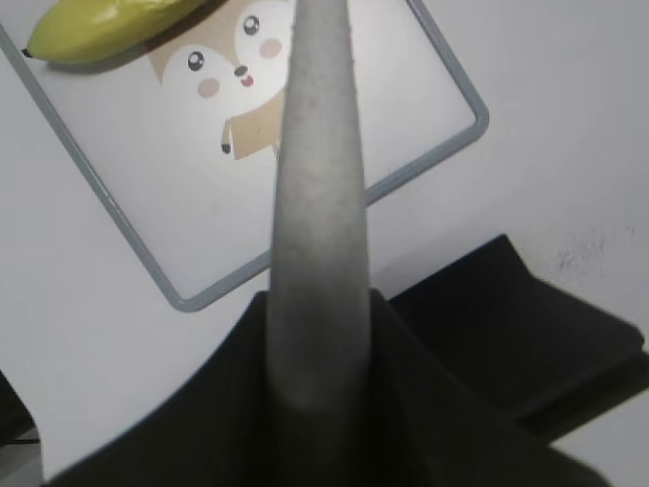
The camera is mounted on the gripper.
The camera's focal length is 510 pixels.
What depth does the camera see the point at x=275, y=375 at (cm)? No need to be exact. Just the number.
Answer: 9
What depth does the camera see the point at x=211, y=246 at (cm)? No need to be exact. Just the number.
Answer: 31
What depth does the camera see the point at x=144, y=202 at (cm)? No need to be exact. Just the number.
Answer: 31
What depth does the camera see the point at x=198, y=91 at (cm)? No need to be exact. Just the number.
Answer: 29
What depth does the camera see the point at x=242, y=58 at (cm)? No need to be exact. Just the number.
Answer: 29
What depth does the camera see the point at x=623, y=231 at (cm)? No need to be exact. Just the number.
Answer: 30
